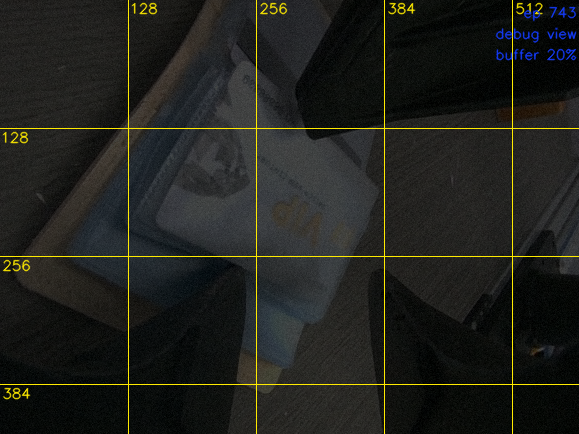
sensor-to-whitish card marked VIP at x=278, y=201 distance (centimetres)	14.5
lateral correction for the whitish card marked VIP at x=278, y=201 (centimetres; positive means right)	-0.9
